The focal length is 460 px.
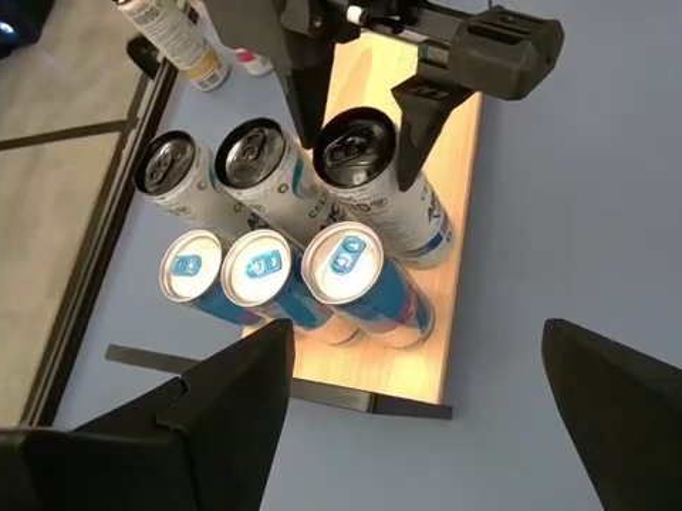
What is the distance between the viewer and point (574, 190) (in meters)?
0.393

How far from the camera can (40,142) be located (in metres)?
2.457

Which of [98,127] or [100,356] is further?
[98,127]

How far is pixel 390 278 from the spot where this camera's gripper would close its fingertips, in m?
0.159

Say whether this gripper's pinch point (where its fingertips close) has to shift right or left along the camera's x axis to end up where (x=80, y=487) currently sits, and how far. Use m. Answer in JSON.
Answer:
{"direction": "left", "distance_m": 0.042}

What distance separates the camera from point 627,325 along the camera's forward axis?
1.098ft

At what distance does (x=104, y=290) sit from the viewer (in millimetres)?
593

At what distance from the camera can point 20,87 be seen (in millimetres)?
2802

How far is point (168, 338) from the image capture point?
520mm

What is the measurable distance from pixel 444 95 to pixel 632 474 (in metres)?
0.184

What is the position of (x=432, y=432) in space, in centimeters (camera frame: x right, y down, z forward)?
(7.5, 14.4, 36.8)

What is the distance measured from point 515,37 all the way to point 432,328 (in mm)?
235

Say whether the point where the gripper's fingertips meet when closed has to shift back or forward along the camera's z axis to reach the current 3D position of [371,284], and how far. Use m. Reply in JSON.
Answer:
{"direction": "forward", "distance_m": 0.143}

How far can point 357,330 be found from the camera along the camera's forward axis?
374mm

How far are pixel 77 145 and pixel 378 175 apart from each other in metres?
2.467

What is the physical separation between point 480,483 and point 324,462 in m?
0.133

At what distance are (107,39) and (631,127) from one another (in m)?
2.896

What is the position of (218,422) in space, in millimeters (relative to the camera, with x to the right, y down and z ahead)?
(-18, 24, 68)

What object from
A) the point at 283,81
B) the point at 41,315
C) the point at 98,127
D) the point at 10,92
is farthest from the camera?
the point at 10,92

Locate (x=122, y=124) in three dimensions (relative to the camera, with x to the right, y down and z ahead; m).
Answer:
(-1.010, -0.612, 2.218)

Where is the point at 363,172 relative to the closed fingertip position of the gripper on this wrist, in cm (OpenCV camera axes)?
(-0.6, -6.7, 15.3)

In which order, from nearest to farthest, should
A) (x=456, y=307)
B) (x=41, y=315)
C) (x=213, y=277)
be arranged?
(x=213, y=277) → (x=456, y=307) → (x=41, y=315)

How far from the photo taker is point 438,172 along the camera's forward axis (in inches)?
15.91

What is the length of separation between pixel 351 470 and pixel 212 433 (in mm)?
355

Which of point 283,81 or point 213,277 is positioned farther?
point 213,277

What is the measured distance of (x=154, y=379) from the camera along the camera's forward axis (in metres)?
0.508
